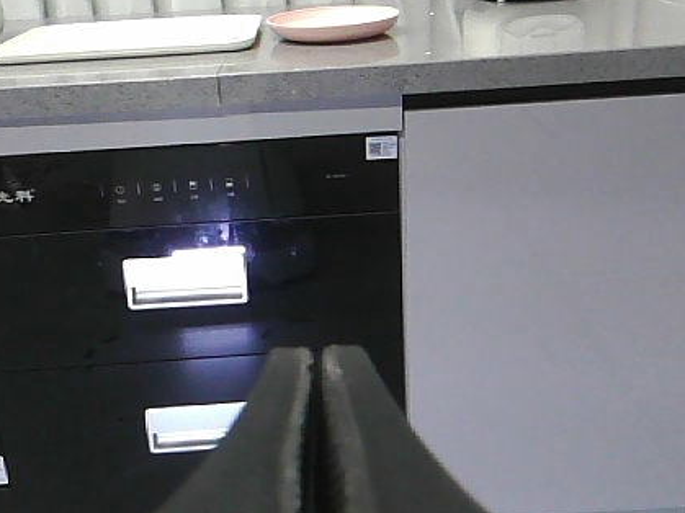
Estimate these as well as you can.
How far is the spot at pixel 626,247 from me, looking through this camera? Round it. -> The spot at pixel 626,247 sits 44in from the camera.
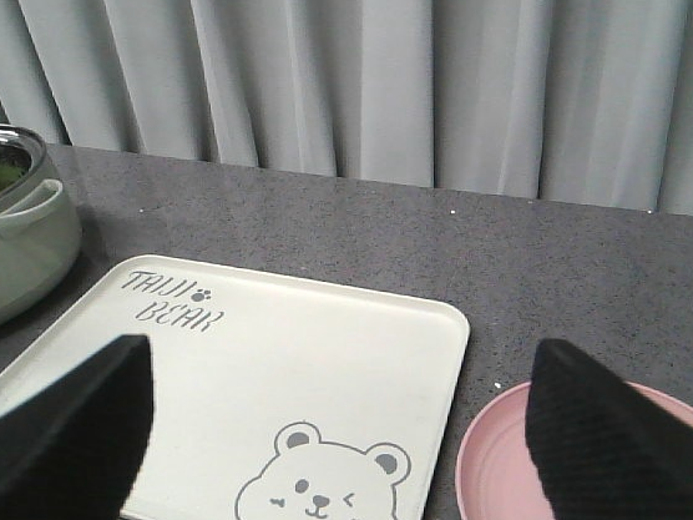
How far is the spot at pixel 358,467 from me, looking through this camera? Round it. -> The spot at pixel 358,467 sits 18in from the camera.
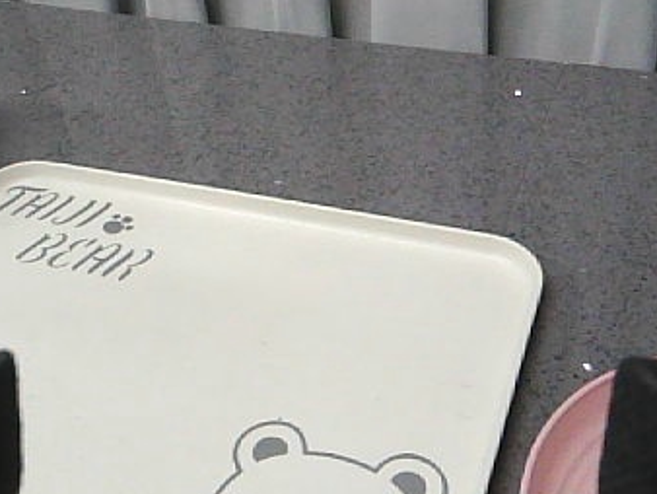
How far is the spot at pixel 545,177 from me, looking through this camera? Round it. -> The spot at pixel 545,177 sits 25in from the camera.
